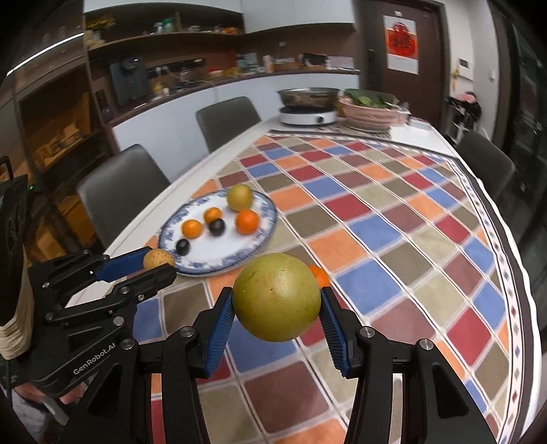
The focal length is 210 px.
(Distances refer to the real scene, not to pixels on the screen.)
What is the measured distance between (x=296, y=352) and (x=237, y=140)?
2.365 ft

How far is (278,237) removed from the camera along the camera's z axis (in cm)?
32.6

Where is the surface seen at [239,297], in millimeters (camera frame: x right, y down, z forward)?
(-18, 31, 100)

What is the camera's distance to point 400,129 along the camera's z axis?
28.05 inches

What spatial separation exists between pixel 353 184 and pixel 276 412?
417 mm

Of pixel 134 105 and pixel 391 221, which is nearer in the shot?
pixel 391 221

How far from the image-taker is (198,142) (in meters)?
1.150

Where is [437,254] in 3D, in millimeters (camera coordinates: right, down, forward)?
(250, 30, 258)

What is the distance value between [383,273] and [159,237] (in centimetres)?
37.0

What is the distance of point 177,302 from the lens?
259 millimetres

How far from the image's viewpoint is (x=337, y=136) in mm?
640

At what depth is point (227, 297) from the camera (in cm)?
10.4

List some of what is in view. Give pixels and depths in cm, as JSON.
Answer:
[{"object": "green fruit", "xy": [276, 301], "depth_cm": 9.2}]

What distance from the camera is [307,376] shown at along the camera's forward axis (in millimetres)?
178

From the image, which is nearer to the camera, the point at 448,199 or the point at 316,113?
the point at 448,199

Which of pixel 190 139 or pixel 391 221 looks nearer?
pixel 391 221

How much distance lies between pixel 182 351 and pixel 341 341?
0.060m

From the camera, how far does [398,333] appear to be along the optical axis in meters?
0.193
